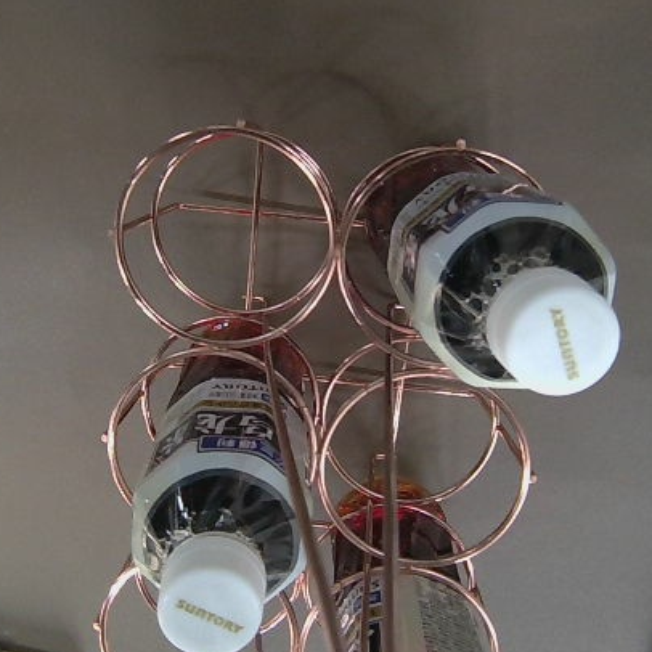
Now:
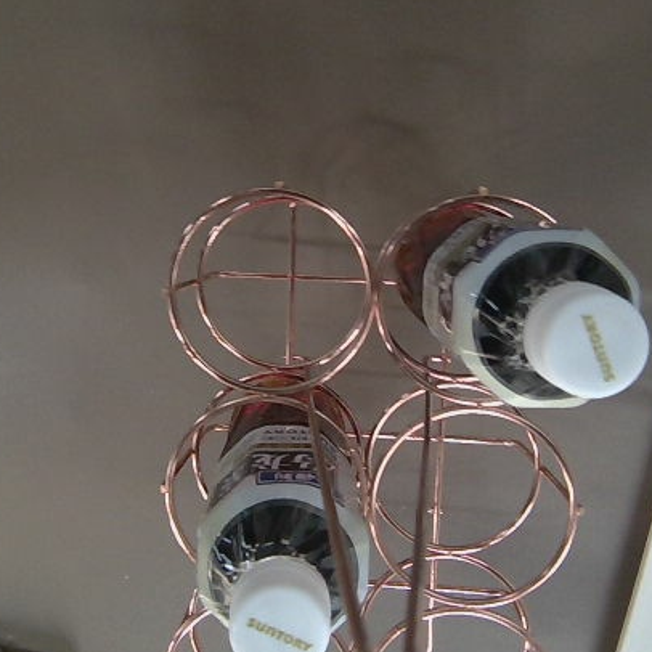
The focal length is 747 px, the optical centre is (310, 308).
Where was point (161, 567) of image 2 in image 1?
hidden
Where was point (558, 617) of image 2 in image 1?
[609, 621]
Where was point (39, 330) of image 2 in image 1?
[37, 298]
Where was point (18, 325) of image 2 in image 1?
[15, 292]
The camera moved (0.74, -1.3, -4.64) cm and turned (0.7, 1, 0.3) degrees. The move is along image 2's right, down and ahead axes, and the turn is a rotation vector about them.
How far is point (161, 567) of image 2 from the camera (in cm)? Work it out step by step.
In image 1: hidden, so can't triangulate
Depth by eye: about 49.7 cm
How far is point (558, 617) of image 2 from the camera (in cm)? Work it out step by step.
In image 1: (609, 621)
Lens distortion: small
Without the rotation = (609, 621) rotated by (-0.7, -1, -0.3) degrees = (597, 628)
Disparity in x = 597 - 558 = 39 px
Pixels from centre = 597 - 310 = 287 px
Depth = (focal length * move right - pixels from centre * move ahead) / disparity = (747 * 0.74 - 287 * (-4.64)) / 39 = (552.78 - (-1331.68)) / 39 = 1884.46 / 39 = 48.3 cm
